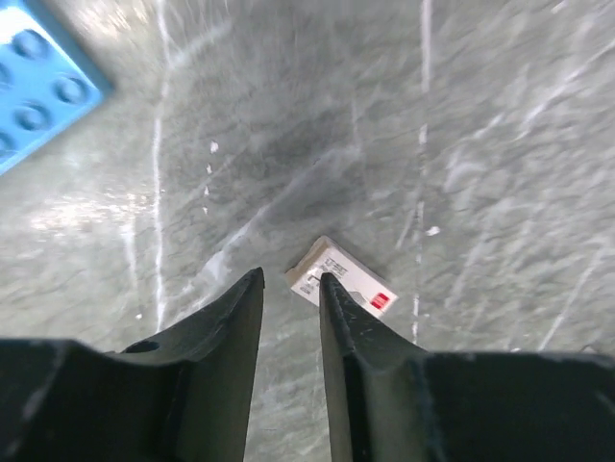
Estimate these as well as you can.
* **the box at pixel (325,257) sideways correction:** 1.5 centimetres to the right
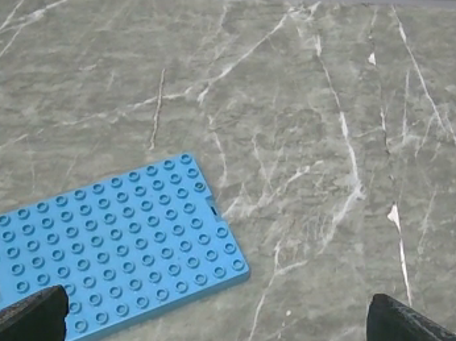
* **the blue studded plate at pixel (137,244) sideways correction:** 7.7 centimetres to the left
